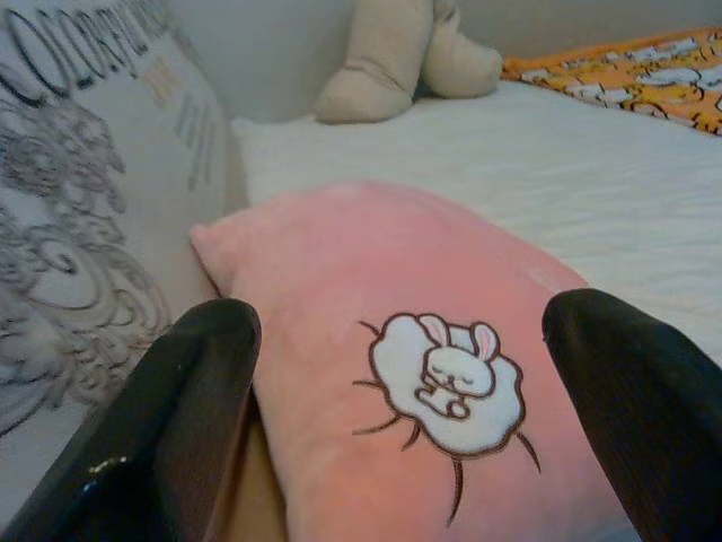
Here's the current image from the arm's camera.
Distance of the spot at column 150, row 27 from the lens? Use cm.
65.4
What's the camera's distance to the spot at column 447, row 211? Use cm.
36.7
What is the depth separation between the spot at column 84, row 332 and the spot at column 40, row 169, the farther of the two? Use cm.
4.3
The spot at column 592, row 320 is how far from the camera? Use cm.
8.6
Could you check which is nearer to the camera, the spot at column 217, row 169 or the spot at column 607, row 305?
spot at column 607, row 305
